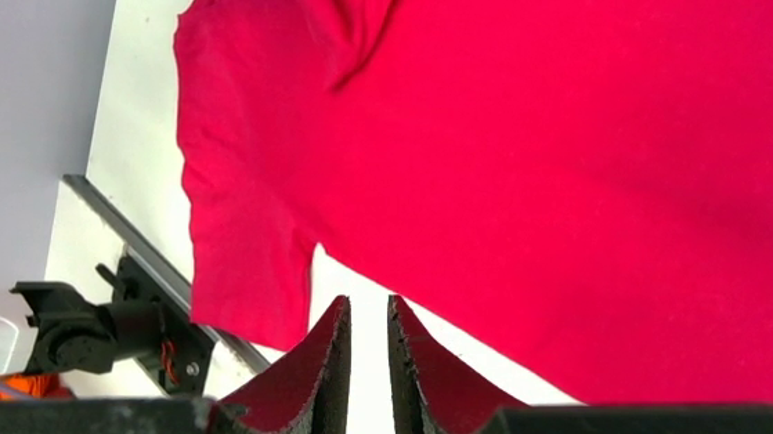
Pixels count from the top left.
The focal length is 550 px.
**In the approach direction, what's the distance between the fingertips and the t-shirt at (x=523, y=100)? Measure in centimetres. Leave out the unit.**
19.4

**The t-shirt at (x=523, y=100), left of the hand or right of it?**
right

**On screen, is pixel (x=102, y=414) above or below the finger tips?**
below

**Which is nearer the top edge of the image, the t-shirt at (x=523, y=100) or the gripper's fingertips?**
the t-shirt at (x=523, y=100)

